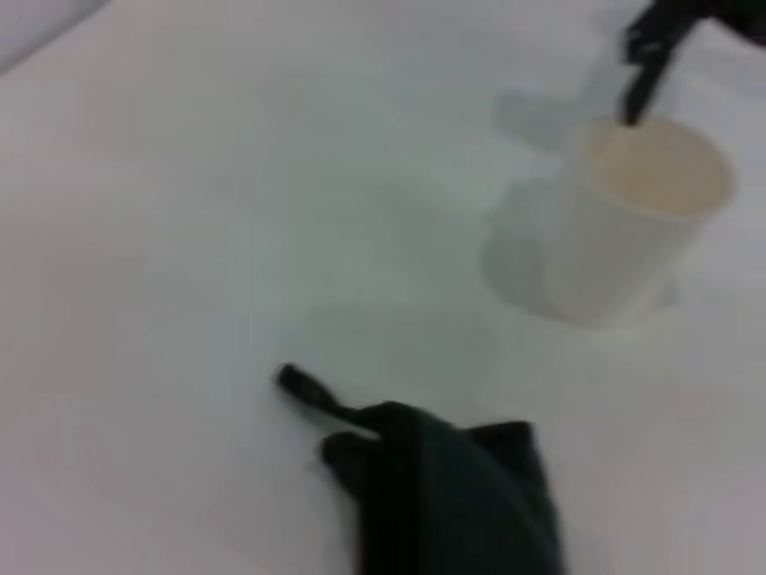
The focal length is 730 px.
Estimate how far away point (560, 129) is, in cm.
45.7
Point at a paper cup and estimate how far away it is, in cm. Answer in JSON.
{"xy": [652, 182], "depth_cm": 33.1}
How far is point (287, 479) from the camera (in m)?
0.282
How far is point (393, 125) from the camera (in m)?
0.442
